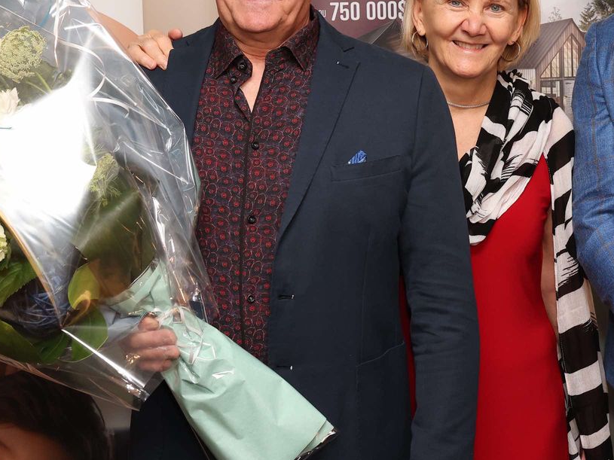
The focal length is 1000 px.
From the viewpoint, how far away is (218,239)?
67.7 inches

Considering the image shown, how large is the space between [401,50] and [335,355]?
0.99 m

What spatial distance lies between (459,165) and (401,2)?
0.78 meters

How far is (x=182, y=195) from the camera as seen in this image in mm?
1535

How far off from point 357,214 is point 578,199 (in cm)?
62

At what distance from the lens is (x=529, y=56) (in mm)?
2735

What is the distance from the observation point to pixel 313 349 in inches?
66.9

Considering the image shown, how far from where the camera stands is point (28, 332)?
1.46 meters

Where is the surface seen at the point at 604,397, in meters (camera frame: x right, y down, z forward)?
(0.69, 0.39, 2.33)

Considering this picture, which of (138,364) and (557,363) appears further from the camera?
(557,363)

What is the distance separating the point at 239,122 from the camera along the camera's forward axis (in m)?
1.73

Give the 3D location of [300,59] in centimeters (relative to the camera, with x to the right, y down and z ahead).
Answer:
(-1, -30, 176)

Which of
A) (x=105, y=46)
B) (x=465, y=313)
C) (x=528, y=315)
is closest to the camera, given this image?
(x=105, y=46)

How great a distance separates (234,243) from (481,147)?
2.44 feet

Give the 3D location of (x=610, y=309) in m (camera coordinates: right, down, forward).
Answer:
(0.62, 0.16, 2.05)

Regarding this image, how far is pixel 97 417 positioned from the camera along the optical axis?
2.71 metres

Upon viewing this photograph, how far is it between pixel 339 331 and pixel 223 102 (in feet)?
1.45

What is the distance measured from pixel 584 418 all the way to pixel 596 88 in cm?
76

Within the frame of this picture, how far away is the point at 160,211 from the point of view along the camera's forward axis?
59.7 inches

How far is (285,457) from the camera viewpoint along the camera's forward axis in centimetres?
164

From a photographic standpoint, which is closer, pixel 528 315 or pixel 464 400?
pixel 464 400

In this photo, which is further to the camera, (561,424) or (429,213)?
(561,424)

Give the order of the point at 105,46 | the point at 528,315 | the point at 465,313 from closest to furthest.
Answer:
the point at 105,46, the point at 465,313, the point at 528,315
